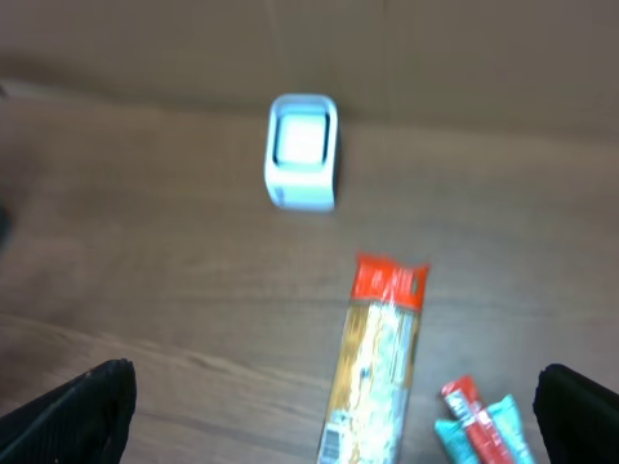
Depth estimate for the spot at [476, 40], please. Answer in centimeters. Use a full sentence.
The distance between the lens and the spot at [476, 40] is 46.0 cm.
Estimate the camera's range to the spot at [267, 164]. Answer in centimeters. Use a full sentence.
From the viewpoint of this photo, the spot at [267, 164] is 54.2 cm away.
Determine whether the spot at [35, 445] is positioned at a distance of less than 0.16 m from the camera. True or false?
True.
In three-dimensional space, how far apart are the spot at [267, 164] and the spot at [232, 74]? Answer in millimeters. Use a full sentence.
A straight line from the spot at [267, 164] to the spot at [232, 74] would be 179 mm long.
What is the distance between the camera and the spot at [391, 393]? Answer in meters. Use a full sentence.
The depth of the spot at [391, 393] is 0.429 m.
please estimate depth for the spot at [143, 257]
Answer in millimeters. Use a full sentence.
The spot at [143, 257] is at a depth of 597 mm.
